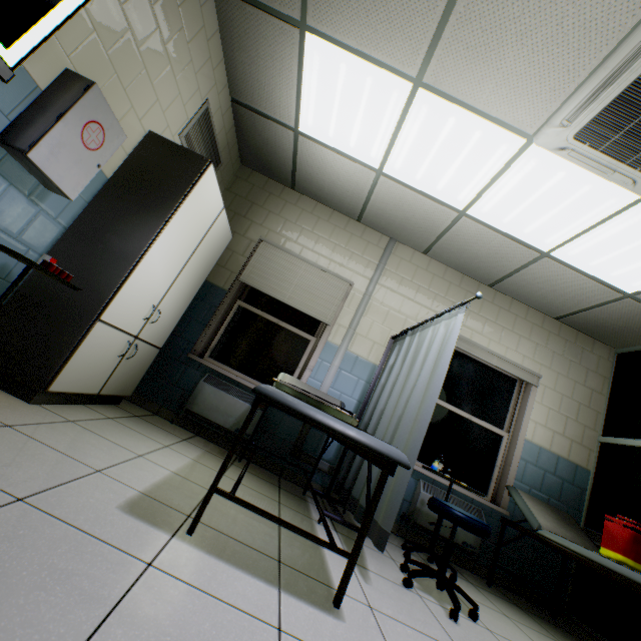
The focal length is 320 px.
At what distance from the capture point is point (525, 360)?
421cm

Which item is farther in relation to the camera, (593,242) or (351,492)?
(593,242)

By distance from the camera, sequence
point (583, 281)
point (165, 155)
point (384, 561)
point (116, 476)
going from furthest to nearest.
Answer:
point (583, 281) → point (165, 155) → point (384, 561) → point (116, 476)

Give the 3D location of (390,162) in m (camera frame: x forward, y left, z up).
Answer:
(3.29, -0.72, 1.62)

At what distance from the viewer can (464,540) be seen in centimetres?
345

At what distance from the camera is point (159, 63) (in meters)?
2.42

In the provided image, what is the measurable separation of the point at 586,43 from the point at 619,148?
754 millimetres

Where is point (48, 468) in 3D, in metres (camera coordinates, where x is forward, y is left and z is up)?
(1.39, 1.18, -0.64)

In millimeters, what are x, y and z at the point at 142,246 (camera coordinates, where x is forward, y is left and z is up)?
(2336, 1296, 537)

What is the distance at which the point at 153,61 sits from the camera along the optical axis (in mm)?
2363

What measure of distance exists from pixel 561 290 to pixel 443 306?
1.34 metres

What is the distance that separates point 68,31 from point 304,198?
2908 millimetres

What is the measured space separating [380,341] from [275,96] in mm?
2887

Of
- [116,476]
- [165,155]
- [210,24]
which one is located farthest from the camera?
[210,24]

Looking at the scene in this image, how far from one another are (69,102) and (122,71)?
0.61 m

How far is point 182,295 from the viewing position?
3.22m

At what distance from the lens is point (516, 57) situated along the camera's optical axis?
2.11 m

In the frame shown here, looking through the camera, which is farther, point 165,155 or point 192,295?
point 192,295

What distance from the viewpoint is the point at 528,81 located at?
7.19ft

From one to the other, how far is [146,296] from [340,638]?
2.47 metres

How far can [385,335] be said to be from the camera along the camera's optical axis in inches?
160

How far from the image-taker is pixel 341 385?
12.6ft

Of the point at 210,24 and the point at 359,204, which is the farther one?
the point at 359,204
